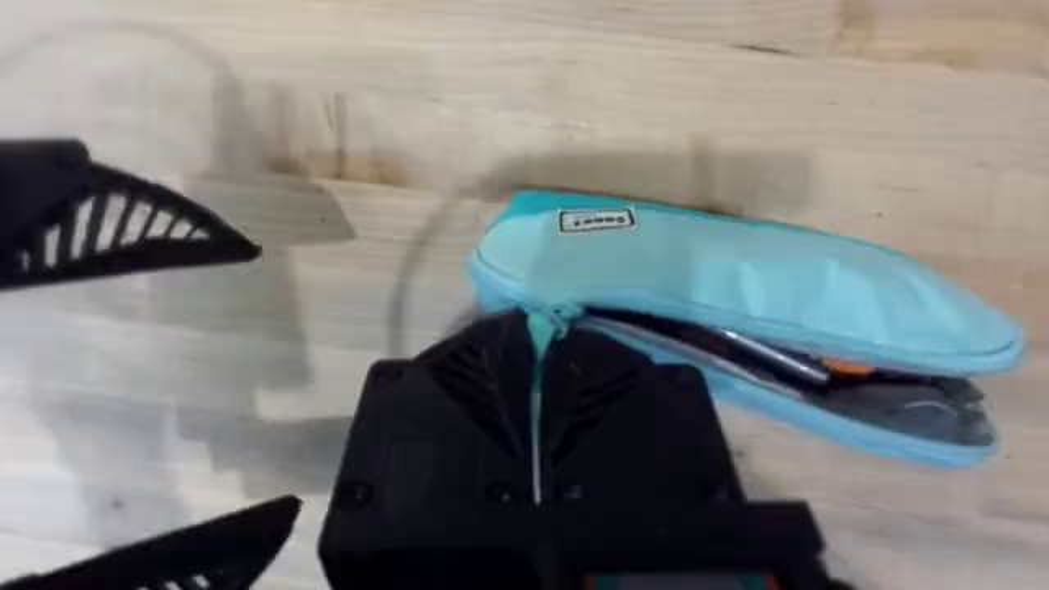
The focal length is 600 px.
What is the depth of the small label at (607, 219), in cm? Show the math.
Actual size ~ 3.3 cm
Endpoints: (559, 221), (634, 219)
Size in the image = sqrt((634 - 559)**2 + (221 - 219)**2) = 75 px
Depth = focal length * actual size / size in the image = 600 * 3.3 / 75 = 26.4 cm
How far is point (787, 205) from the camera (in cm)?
30.9
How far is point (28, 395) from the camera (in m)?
0.340
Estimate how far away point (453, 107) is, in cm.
31.3
